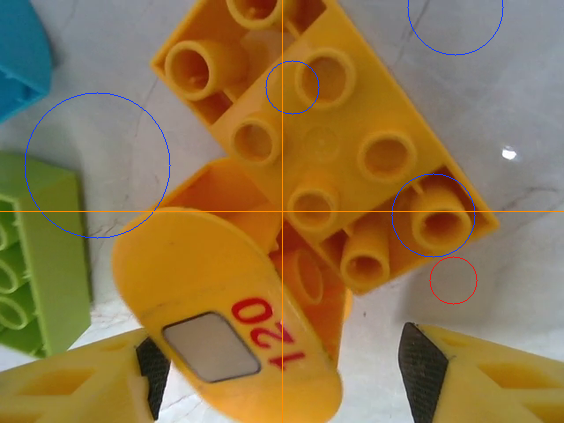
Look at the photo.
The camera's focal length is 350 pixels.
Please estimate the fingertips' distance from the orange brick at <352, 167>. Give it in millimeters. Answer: around 55 mm
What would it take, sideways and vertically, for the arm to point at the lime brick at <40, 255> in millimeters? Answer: 67 mm left; 20 mm up
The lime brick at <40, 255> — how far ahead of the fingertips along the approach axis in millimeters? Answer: around 11 mm
